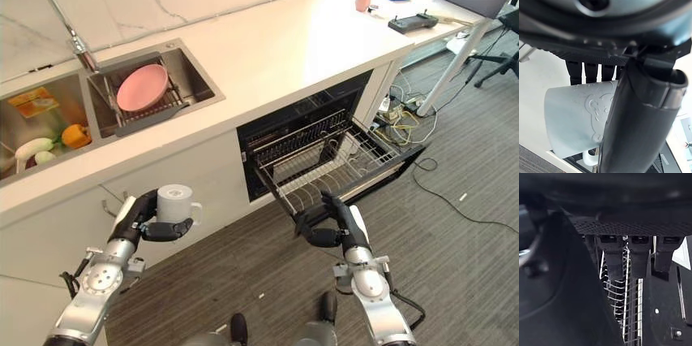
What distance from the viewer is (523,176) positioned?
0.051 metres

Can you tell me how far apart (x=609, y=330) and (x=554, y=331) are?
0.86 inches

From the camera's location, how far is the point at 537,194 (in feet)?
0.181

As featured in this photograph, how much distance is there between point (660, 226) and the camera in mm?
74

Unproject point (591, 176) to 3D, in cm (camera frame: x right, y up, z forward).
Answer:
(-0.3, 2.1, 5.0)

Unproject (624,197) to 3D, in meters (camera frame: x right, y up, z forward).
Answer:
(0.005, 0.017, 0.054)

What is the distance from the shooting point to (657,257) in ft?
0.516

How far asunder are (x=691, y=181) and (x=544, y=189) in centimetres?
3.8

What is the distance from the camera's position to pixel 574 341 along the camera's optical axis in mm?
58

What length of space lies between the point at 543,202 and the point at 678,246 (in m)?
0.095

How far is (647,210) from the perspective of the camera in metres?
0.060

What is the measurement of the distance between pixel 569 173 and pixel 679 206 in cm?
3.3

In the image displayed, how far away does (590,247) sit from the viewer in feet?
0.589

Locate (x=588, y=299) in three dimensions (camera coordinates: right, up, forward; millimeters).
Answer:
(-5, -12, 61)

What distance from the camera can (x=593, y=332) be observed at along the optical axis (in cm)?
6.3

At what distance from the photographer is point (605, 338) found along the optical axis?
0.067 meters
